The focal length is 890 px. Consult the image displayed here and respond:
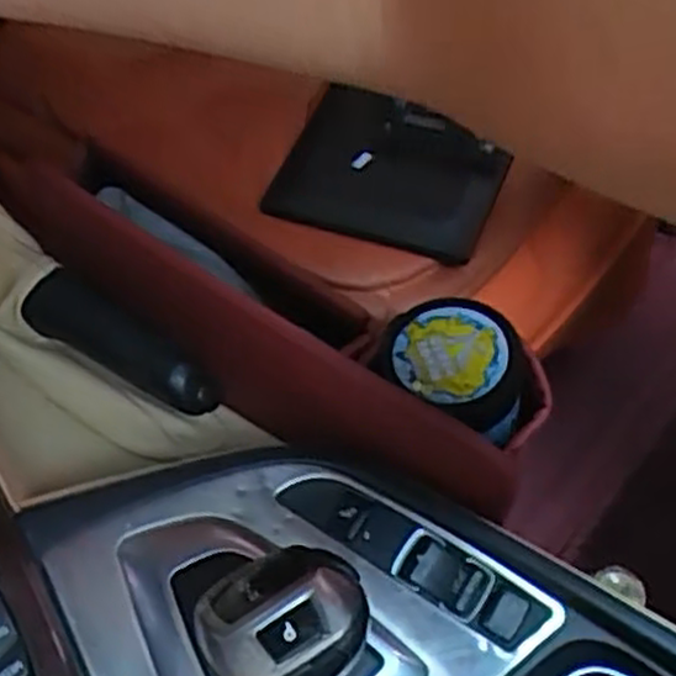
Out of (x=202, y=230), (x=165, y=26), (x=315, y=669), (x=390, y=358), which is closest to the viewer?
(x=165, y=26)

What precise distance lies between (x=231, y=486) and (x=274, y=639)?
0.152 meters

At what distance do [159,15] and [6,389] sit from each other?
348 mm

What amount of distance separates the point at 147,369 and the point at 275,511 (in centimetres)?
10.3

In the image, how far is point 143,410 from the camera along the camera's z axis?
1.555 feet

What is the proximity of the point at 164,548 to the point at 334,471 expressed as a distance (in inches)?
3.27

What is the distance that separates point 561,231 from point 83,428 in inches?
12.99

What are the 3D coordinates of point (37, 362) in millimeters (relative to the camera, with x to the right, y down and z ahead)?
(-166, 13, 479)

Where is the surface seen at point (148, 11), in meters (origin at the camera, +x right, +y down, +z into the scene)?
(-0.039, -0.067, 0.181)

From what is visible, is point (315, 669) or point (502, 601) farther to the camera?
point (502, 601)

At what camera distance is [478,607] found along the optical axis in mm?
375

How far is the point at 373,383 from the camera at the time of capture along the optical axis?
14.81 inches

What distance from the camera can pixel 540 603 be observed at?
0.369 meters

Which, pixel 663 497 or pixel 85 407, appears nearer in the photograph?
pixel 85 407

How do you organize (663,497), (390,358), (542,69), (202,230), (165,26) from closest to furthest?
(542,69) < (165,26) < (390,358) < (202,230) < (663,497)

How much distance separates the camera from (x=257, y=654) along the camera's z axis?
0.244 m

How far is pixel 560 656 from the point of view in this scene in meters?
0.365

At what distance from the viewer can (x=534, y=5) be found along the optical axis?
0.128 metres

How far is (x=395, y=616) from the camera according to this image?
0.365 metres

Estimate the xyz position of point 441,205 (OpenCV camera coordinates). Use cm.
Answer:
(6.4, -8.3, 56.3)

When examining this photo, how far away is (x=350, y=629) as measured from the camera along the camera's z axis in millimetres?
243

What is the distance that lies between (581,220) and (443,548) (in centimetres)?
29.3
